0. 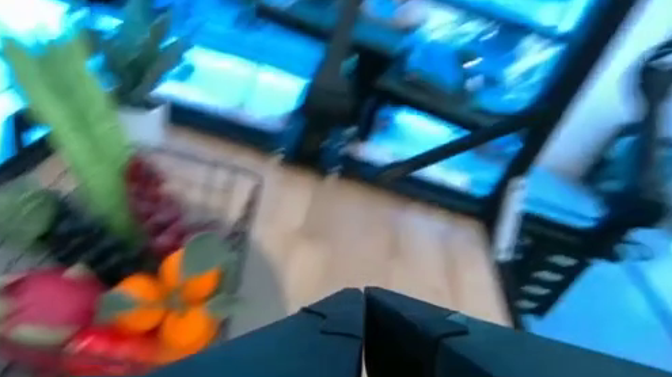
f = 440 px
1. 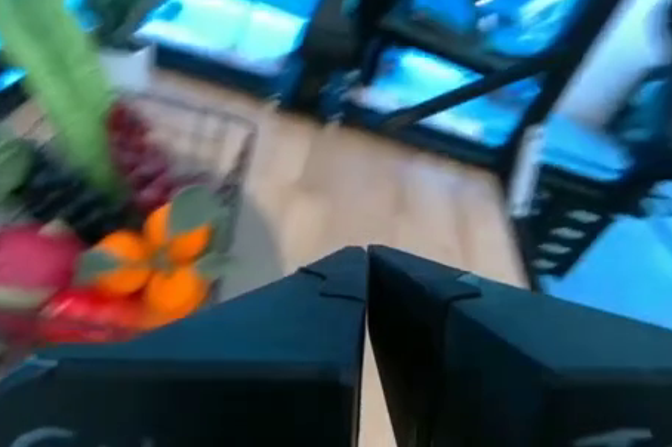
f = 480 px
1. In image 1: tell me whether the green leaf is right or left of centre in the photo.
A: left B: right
A
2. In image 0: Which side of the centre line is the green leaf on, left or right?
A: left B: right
A
